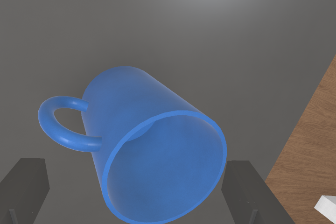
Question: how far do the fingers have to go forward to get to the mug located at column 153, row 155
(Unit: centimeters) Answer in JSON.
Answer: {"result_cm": 9.5}

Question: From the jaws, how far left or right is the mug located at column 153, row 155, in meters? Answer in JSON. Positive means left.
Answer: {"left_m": -0.012}

